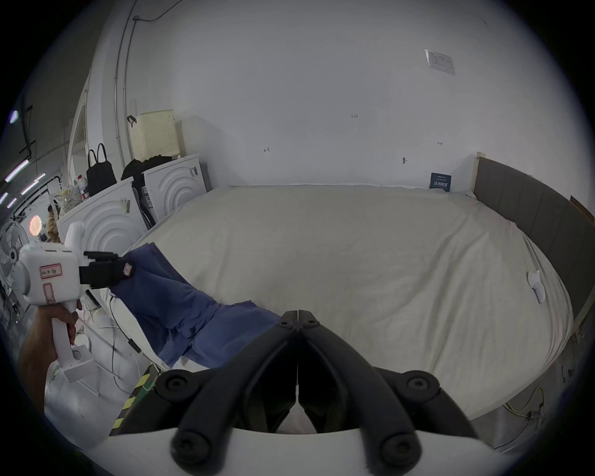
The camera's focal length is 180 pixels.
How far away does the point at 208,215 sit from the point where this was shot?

82.7cm

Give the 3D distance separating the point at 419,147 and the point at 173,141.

198.0cm

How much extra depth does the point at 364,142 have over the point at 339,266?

56.8cm

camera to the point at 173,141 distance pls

116.6cm

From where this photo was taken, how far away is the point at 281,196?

96.0cm

